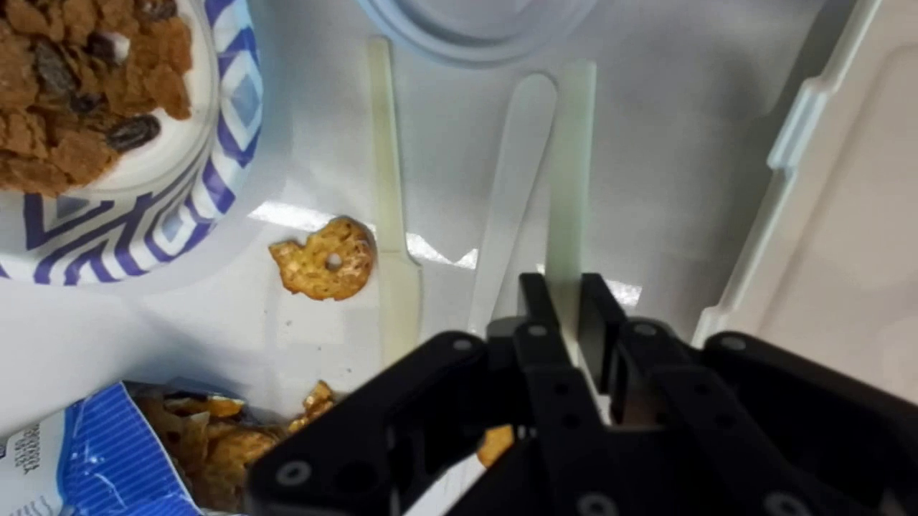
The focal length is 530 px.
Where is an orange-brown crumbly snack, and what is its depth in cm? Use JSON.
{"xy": [312, 267], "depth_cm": 21.6}
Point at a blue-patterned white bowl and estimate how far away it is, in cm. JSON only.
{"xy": [240, 101], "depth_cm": 16.4}
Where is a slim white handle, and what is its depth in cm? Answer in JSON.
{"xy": [511, 193], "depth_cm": 21.0}
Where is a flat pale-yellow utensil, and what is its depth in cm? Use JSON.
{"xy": [391, 187], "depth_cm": 20.7}
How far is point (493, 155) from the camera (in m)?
0.205
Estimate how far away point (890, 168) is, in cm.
20.6
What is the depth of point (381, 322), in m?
0.228
